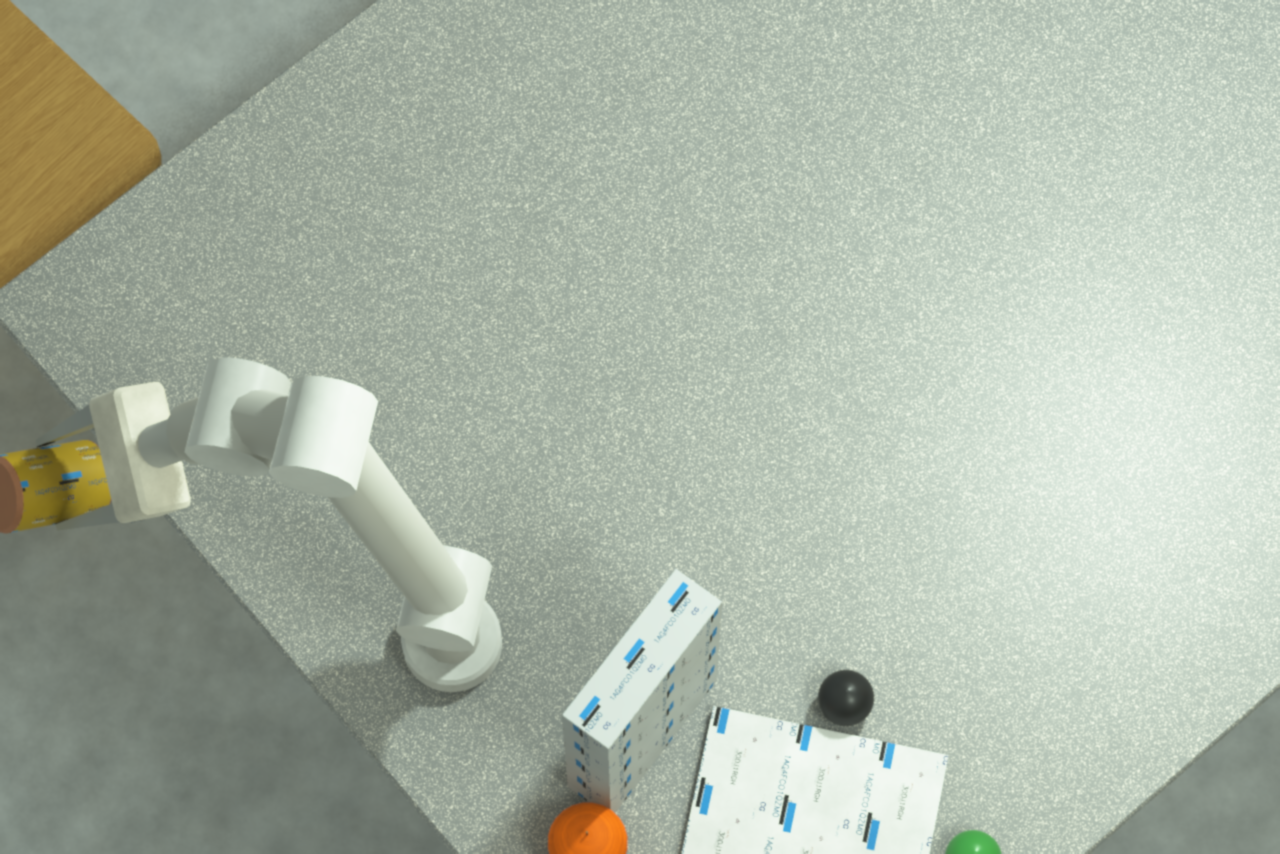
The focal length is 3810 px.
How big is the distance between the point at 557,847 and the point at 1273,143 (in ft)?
3.53

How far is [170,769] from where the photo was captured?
4.77 meters

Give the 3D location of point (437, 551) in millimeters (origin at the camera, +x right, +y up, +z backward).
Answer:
(-188, -116, -3550)

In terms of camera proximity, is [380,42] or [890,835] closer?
[890,835]

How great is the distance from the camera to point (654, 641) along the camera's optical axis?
3.56 metres

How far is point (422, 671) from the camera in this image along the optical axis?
3.81m

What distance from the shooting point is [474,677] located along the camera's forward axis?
380.7 cm

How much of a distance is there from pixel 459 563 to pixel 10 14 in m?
1.27

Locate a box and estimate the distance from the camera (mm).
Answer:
[642, 692], 3539 mm

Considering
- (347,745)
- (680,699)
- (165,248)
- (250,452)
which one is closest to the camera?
(250,452)

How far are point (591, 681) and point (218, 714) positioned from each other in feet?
4.42

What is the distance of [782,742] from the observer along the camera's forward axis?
3.80 m

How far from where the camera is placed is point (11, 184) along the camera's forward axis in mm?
4530

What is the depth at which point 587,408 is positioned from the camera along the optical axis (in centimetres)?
393.2

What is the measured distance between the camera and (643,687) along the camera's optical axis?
3.54 metres

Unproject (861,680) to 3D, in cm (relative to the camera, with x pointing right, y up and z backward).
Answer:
(22.0, -25.2, -378.7)

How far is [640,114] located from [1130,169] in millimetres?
520

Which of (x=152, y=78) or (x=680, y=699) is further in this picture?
(x=152, y=78)
